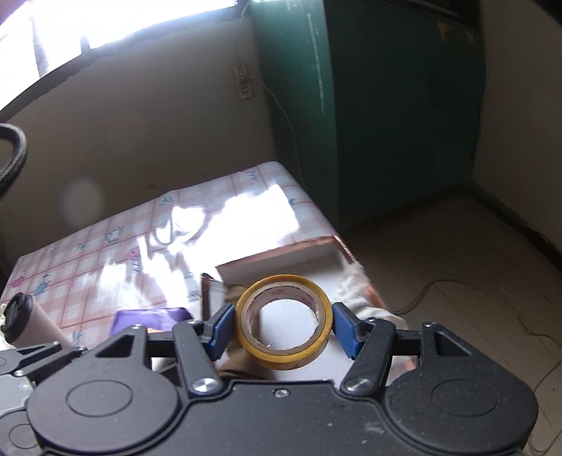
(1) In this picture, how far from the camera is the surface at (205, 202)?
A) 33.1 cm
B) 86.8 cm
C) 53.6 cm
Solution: C
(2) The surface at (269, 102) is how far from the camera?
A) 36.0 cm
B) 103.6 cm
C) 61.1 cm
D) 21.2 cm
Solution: B
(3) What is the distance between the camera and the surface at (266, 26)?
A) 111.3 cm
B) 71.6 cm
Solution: B
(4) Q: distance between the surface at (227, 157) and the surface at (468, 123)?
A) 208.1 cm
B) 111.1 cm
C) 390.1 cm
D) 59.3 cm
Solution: B
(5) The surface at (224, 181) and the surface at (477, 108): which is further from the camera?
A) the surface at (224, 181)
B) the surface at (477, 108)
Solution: B
